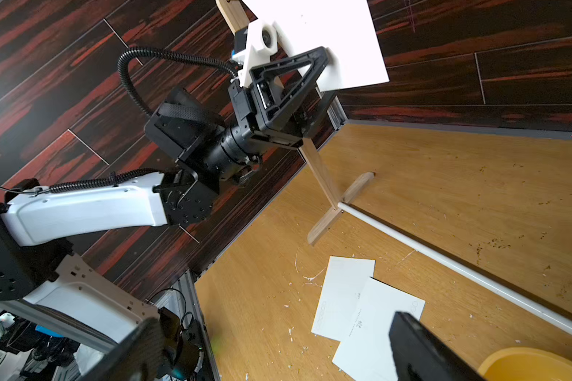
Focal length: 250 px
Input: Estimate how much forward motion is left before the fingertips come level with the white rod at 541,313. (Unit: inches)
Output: Around 5.2in to go.
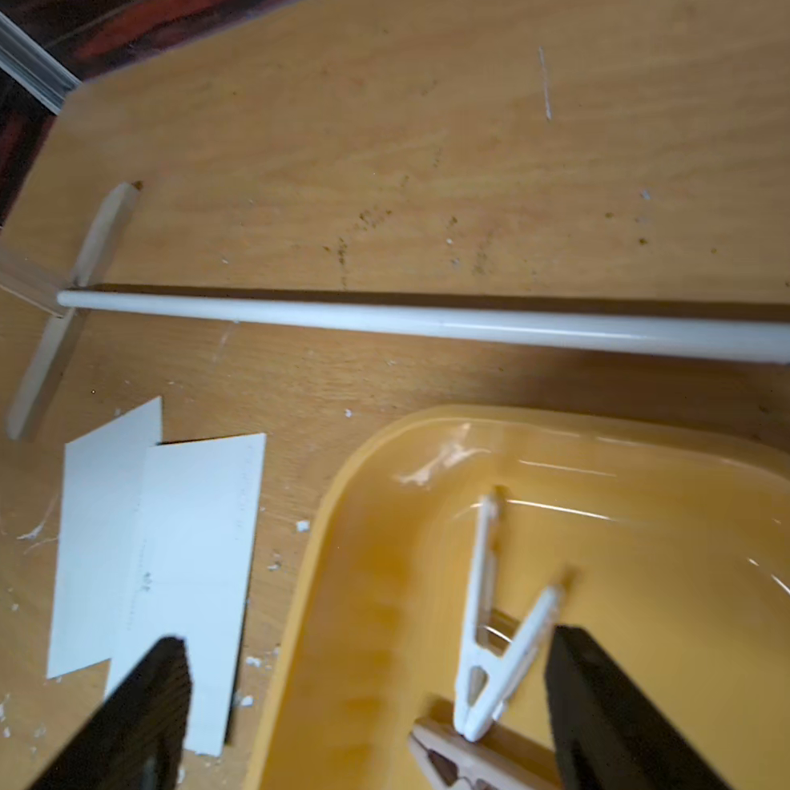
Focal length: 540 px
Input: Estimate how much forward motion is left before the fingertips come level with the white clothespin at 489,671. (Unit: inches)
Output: Around 2.5in to go.
